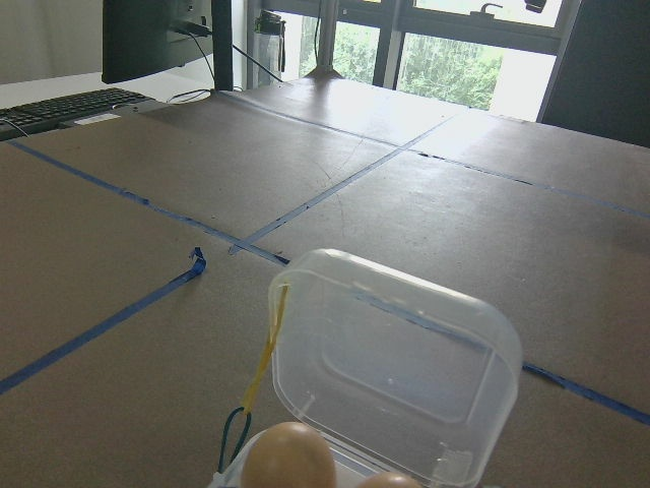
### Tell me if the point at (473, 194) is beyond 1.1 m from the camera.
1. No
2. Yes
1

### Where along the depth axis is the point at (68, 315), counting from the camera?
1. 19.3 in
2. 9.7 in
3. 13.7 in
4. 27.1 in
3

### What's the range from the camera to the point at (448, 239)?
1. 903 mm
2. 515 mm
2

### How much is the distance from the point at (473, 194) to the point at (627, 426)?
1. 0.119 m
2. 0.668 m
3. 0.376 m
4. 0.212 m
3

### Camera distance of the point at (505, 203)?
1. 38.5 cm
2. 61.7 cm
2

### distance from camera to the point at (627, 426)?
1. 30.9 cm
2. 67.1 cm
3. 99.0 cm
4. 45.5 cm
1

